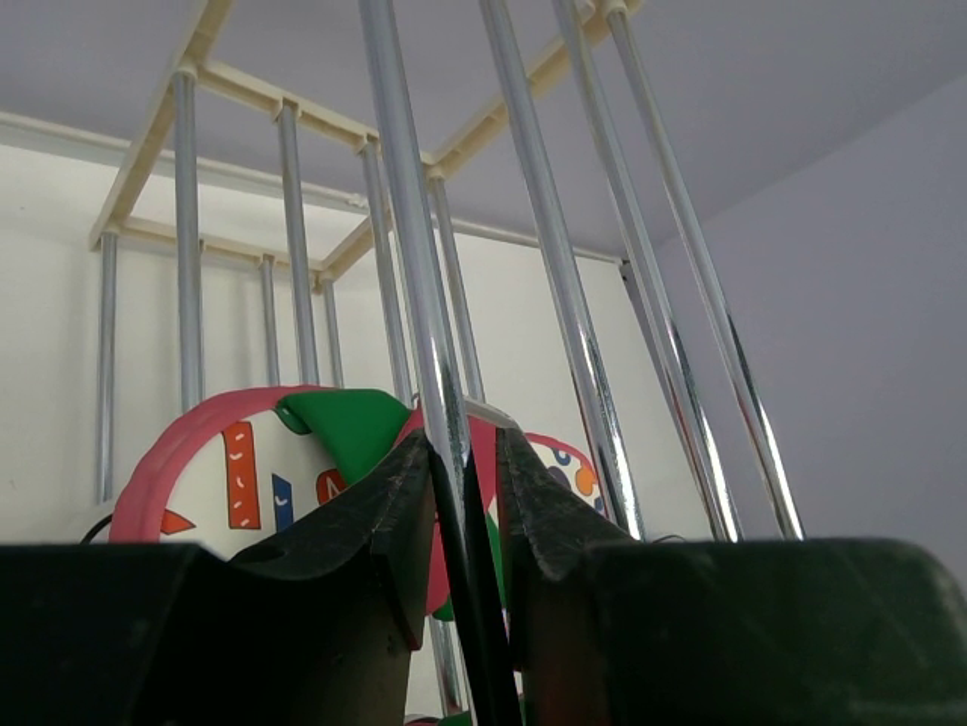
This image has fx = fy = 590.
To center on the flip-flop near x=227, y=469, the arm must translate left.
